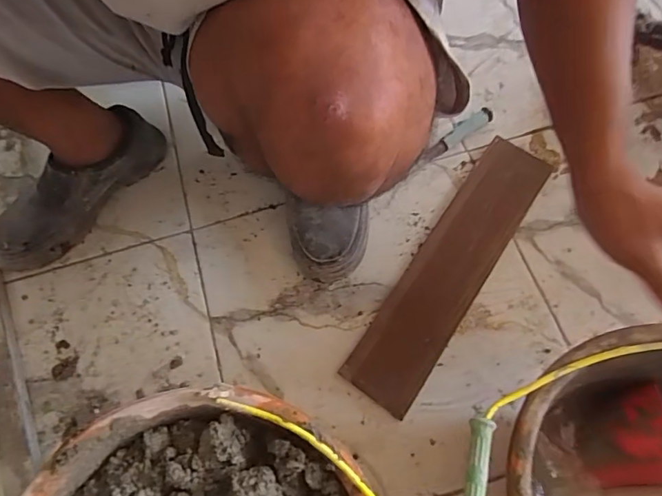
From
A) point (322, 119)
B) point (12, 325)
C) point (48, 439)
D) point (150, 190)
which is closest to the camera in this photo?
point (322, 119)

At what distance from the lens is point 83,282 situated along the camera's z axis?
2.088 feet

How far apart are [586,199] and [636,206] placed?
0.043 m

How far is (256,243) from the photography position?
2.127 feet

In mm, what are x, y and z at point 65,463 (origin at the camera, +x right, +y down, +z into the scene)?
(-193, 157, 353)

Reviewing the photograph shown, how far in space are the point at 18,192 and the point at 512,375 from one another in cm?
71.1

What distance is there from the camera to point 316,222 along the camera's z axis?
60.4cm

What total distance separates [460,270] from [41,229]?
526 mm

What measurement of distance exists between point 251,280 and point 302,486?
1.018 ft

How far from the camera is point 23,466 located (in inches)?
20.59

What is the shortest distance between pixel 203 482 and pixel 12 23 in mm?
413

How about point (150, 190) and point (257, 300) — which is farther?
point (150, 190)

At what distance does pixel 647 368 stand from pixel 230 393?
15.38 inches

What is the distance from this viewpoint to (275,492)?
34.9cm

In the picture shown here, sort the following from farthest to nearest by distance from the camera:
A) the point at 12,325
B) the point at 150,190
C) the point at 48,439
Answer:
the point at 150,190, the point at 12,325, the point at 48,439

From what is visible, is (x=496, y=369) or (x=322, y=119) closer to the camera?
(x=322, y=119)

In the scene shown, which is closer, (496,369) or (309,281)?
(496,369)

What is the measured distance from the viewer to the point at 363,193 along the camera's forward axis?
11.55 inches

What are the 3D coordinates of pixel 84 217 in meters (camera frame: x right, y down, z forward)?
(-0.327, -0.041, 0.648)

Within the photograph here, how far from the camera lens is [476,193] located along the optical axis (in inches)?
25.64

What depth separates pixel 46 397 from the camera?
0.574 metres

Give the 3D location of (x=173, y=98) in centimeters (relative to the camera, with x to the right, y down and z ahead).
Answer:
(-24.8, -23.6, 77.1)

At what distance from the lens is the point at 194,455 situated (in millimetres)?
367
